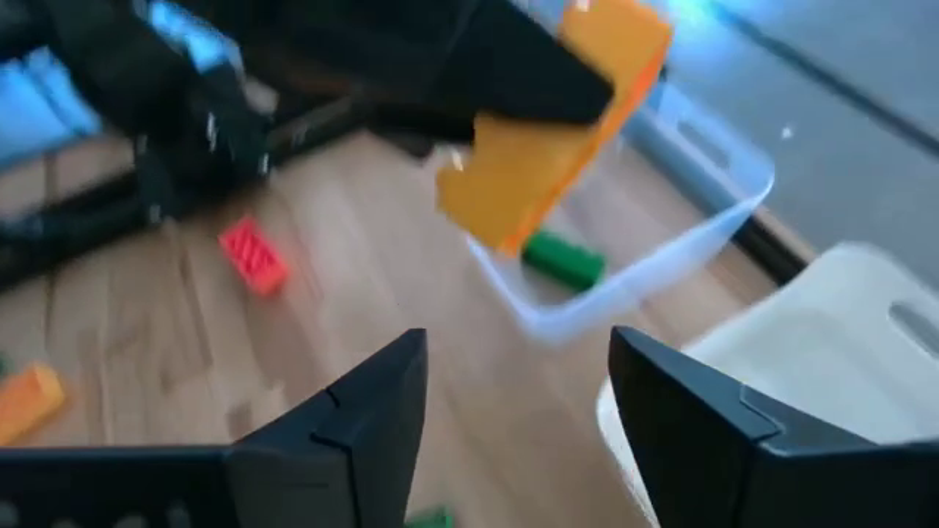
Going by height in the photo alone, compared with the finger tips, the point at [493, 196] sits higher.
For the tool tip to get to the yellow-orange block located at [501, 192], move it 0.6 cm to the left, 3.3 cm up and 1.3 cm forward.
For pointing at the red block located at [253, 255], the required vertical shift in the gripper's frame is down.
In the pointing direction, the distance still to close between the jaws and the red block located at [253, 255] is 28.6 cm.
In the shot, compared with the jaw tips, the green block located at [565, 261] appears higher.
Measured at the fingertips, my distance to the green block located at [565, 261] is 24.7 cm.
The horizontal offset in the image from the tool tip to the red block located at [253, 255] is 20.4 cm to the left.
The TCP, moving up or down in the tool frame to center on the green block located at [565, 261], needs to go 6.5 cm down.
